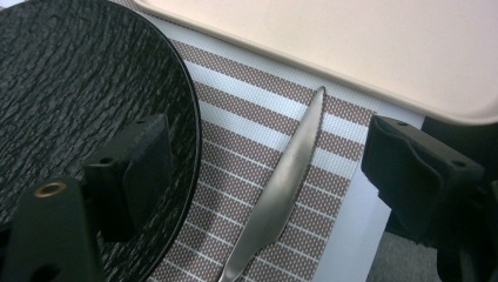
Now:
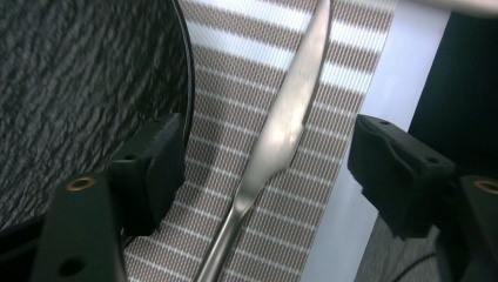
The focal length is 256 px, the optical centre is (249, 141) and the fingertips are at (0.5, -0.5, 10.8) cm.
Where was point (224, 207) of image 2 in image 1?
[215, 272]
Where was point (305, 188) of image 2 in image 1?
[292, 262]
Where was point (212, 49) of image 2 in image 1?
[219, 126]
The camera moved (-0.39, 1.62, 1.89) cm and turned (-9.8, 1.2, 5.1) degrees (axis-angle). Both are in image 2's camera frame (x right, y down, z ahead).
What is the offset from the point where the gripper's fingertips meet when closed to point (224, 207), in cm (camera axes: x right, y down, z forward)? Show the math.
In image 1: (215, 272)
Lens distortion: small
With the camera's turn undone = (215, 272) rotated by (9.8, -1.2, -5.1) degrees = (221, 224)
Parallax in y = 224 - 207 = 17 px
Pixels from centre = 224 - 141 = 83 px
Depth = (focal length * move down - pixels from centre * move ahead) / parallax = (256 * 1.62 - 83 * 1.89) / 17 = (414.72 - 156.87) / 17 = 257.85 / 17 = 15.2 cm
Right of the camera = (x - centre x) * depth / focal length = (224 - 249) * 15.2 / 256 = -1.5 cm
Down from the camera = (y - centre y) * depth / focal length = (207 - 141) * 15.2 / 256 = 3.9 cm
From the fingertips = (right, down, depth) - fingertips = (-1.5, 3.9, 15.2) - (0.5, -0.5, 10.8) = (-2.0, 4.4, 4.4) cm
Would closing now pinch that exact spot? no
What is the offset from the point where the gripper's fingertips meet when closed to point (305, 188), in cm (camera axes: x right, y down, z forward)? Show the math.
In image 1: (292, 262)
Lens distortion: small
With the camera's turn undone = (292, 262) rotated by (9.8, -1.2, -5.1) degrees = (292, 208)
Parallax in y = 208 - 188 = 20 px
Pixels from centre = 208 - 141 = 67 px
Depth = (focal length * move down - pixels from centre * move ahead) / parallax = (256 * 1.62 - 67 * 1.89) / 20 = (414.72 - 126.63) / 20 = 288.09 / 20 = 14.4 cm
Right of the camera = (x - centre x) * depth / focal length = (305 - 249) * 14.4 / 256 = 3.1 cm
Down from the camera = (y - centre y) * depth / focal length = (188 - 141) * 14.4 / 256 = 2.6 cm
From the fingertips = (right, down, depth) - fingertips = (3.1, 2.6, 14.4) - (0.5, -0.5, 10.8) = (2.6, 3.1, 3.6) cm
Would closing now pinch that exact spot? no
